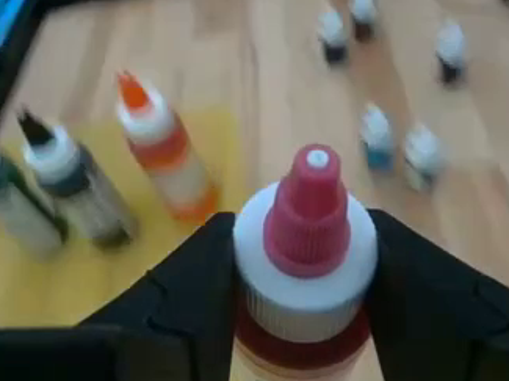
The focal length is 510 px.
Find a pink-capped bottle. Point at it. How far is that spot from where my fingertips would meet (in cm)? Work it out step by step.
Where the fingertips would meet: pixel (305, 238), depth: about 11.0 cm
Pink-capped bottle: pixel (306, 232), depth: about 8.1 cm
Forward = object depth - fingertip depth = 8.1 - 11.0 = -2.9 cm
Right of the fingertips: about -0.2 cm
Down from the fingertips: about -0.6 cm
Total distance = sqrt(forward^2 + right^2 + down^2) = sqrt((-2.9)^2 + (-0.2)^2 + (-0.6)^2) = 3.0 cm
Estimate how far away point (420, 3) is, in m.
0.442
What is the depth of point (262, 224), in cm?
9.2
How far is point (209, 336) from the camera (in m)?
0.068
